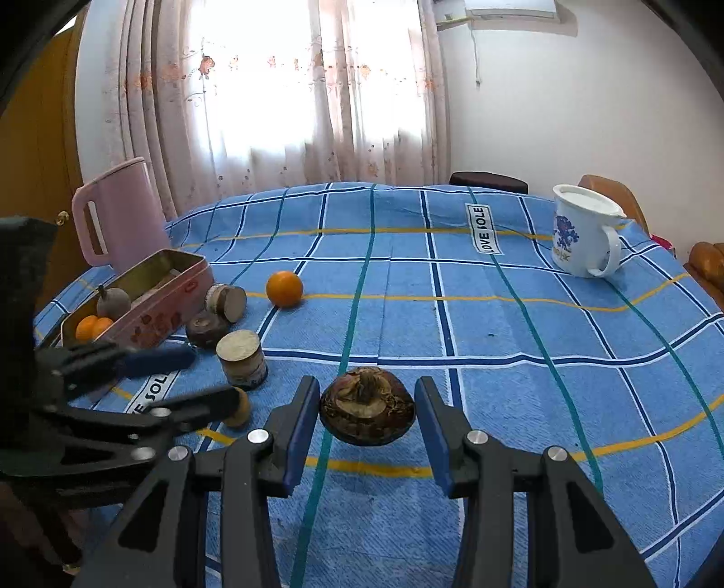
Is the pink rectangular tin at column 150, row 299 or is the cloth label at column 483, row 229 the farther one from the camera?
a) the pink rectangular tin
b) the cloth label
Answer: b) the cloth label
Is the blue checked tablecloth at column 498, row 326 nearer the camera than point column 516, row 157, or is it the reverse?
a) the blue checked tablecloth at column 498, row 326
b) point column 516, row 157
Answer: a) the blue checked tablecloth at column 498, row 326
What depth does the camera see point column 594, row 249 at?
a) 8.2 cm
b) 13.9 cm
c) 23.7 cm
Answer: c) 23.7 cm
